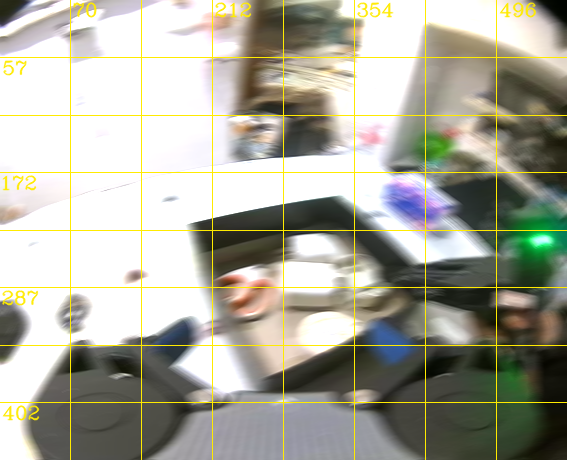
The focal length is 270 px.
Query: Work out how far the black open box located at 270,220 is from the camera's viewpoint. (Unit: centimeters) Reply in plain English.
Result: The black open box located at 270,220 appears at a camera distance of 29.9 centimetres.
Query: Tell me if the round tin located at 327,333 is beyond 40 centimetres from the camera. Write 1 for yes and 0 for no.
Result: 0
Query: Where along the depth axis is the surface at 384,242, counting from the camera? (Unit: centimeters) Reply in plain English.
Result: The z-distance from the camera to the surface at 384,242 is 28.0 centimetres.
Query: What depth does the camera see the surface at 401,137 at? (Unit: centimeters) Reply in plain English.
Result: The z-distance from the camera to the surface at 401,137 is 153.7 centimetres.
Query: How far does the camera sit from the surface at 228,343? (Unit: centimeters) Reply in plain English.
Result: From the viewpoint of this photo, the surface at 228,343 is 22.2 centimetres away.
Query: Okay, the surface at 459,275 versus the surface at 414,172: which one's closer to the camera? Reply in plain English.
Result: Of the two, the surface at 459,275 and the surface at 414,172, the one nearest the camera is the surface at 459,275.
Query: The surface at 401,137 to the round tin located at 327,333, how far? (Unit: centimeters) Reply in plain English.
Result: distance from the surface at 401,137 to the round tin located at 327,333 is roughly 175.7 centimetres
